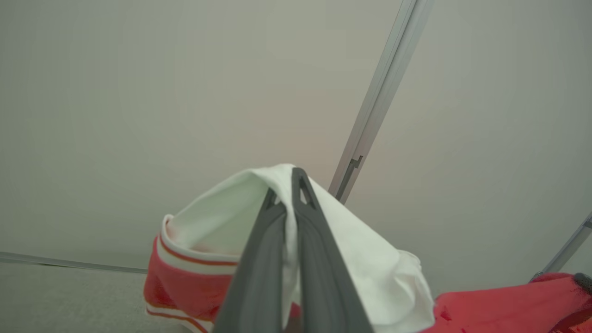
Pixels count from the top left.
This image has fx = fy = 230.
Question: Of pixel column 180, row 40 and the metal post seen at column 379, row 101, which is a longer way from the camera? Reply in plain English.
Answer: The metal post seen at column 379, row 101 is the farther one.

Question: Is pixel column 433, row 187 farther from the camera than pixel column 250, row 120, or is it the other way around? Reply in plain English.
Answer: It would be pixel column 433, row 187.

Question: I need to know: is pixel column 447, row 163 over 420 millimeters from the camera?
Answer: Yes

